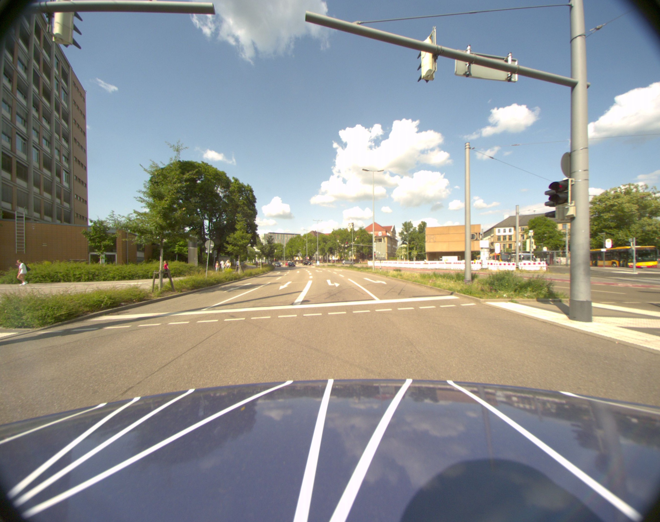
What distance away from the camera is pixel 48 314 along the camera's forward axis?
6207 millimetres

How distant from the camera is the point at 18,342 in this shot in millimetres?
5366

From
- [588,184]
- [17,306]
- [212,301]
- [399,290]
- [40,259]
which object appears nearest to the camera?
[588,184]

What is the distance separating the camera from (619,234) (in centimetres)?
5847

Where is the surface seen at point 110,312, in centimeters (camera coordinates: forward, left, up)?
(798, 760, -169)

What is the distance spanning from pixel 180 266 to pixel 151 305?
1586 cm

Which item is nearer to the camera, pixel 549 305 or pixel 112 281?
pixel 549 305

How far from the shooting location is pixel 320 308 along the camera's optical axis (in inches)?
316

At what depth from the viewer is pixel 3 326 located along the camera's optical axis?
581 centimetres

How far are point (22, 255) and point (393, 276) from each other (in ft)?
106

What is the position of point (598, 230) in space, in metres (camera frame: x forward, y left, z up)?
(67.70, -78.04, 9.54)

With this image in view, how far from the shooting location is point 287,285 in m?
15.8

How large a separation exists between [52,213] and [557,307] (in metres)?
60.2

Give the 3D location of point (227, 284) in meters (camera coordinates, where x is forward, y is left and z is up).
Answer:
(16.96, 7.59, -1.55)

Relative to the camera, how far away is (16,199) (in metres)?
28.8

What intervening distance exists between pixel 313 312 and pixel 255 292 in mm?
6437

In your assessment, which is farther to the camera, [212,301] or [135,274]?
[135,274]

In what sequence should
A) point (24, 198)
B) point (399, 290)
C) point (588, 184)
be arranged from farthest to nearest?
point (24, 198)
point (399, 290)
point (588, 184)

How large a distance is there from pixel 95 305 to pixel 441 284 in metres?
14.2

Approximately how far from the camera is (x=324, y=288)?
13.5 m

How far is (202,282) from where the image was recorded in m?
14.3

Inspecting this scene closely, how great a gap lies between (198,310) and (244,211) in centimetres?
3530
